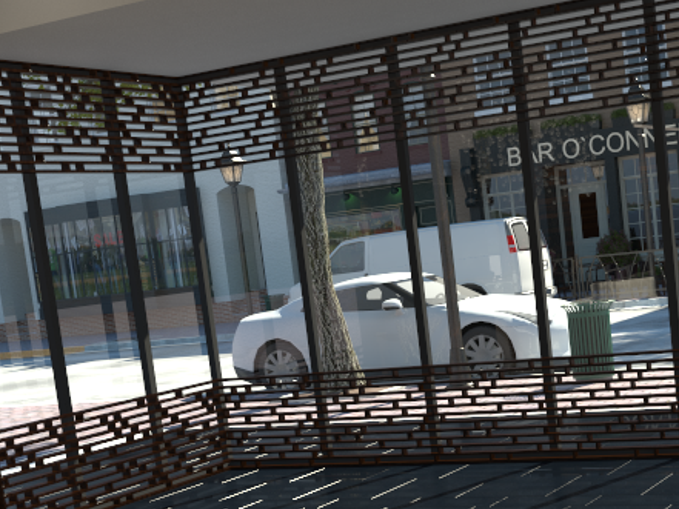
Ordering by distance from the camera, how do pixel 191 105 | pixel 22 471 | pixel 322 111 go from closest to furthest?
pixel 22 471 → pixel 322 111 → pixel 191 105

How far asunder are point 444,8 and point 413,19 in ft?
1.01

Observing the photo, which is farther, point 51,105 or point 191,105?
point 191,105

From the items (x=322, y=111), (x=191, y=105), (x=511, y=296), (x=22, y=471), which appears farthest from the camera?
(x=191, y=105)

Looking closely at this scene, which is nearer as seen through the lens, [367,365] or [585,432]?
[585,432]

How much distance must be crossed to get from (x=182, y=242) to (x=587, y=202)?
301cm

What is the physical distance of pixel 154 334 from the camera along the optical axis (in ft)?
30.4

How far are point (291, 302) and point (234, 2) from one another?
8.94ft

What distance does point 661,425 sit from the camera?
803 cm

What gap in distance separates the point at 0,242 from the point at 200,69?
2028 millimetres

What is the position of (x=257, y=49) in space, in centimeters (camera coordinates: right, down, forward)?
(-50, -128, 882)

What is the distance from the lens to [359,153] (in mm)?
9022

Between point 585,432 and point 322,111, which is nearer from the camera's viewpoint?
point 585,432

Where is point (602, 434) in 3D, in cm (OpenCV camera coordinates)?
(166, 113, 823)

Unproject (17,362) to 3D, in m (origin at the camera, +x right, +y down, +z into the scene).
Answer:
(-1.92, 0.66, 8.16)

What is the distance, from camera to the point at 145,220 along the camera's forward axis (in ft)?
30.6

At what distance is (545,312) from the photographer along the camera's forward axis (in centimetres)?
837

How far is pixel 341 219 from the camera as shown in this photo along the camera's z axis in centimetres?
913

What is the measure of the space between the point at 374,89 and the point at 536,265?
1.57 meters

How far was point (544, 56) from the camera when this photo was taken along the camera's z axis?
8.31 metres

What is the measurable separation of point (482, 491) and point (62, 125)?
354 centimetres

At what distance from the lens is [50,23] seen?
7290 millimetres

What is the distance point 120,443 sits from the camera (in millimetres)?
8728
